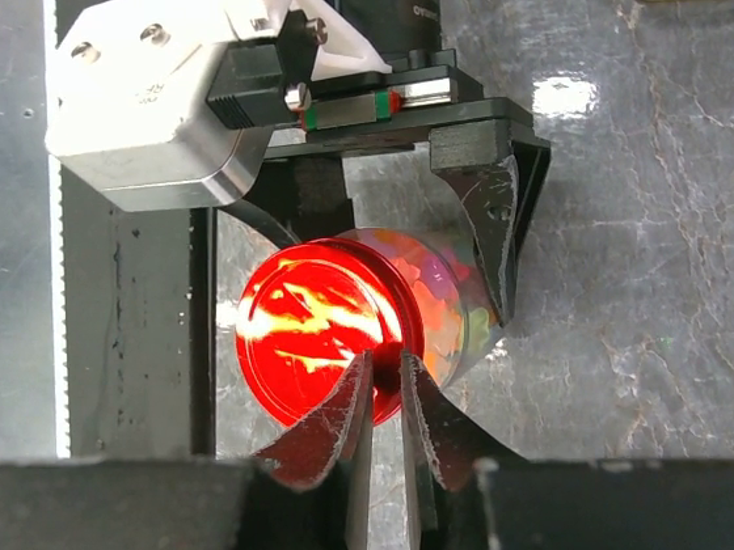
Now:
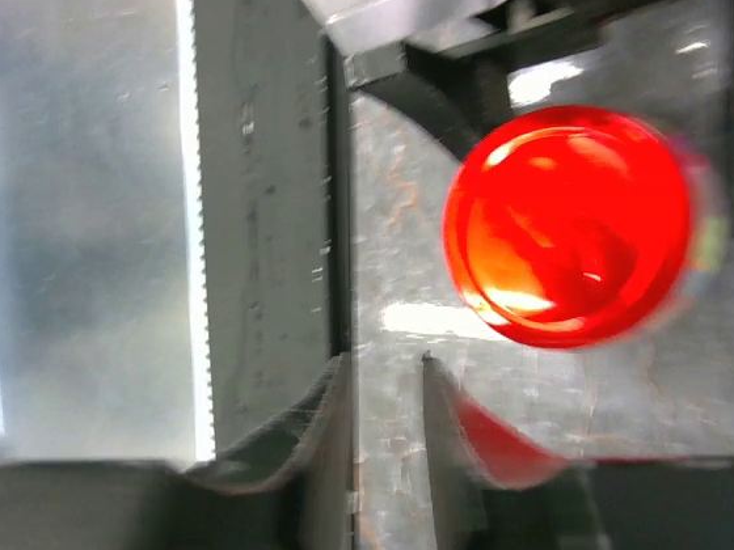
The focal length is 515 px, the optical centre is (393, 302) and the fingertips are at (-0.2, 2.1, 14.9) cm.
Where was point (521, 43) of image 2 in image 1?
[334, 150]
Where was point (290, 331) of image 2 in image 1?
[153, 372]
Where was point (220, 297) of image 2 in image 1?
[81, 335]
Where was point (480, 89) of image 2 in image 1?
[297, 185]
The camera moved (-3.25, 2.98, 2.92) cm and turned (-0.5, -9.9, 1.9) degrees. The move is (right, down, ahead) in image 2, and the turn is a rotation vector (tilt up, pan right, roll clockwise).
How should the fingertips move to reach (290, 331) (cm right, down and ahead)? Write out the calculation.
Match in image 1: (153, 372)
Lens distortion: small
Without the rotation = (153, 372) rotated by (0.5, 9.9, -1.9) degrees = (257, 369)
Shift in y = 369 − 331 = 38 px
Pixels from centre = 369 − 302 = 67 px
Depth = (focal length × move down − pixels from centre × move ahead) ÷ shift = (515 × 2.98 − 67 × 2.92) ÷ 38 = (1534.7 − 195.64) ÷ 38 = 1339.06 ÷ 38 = 35.2 cm
Right of the camera = (x − centre x) × depth ÷ focal length = (290 − 393) × 35.2 ÷ 515 = -7.0 cm
Down from the camera = (y − centre y) × depth ÷ focal length = (331 − 302) × 35.2 ÷ 515 = 2.0 cm
Offset = (right, down, depth) − fingertips = (-7.0, 2.0, 35.2) − (-0.2, 2.1, 14.9) = (-6.8, -0.1, 20.3) cm
Is that point where the fingertips would close? no
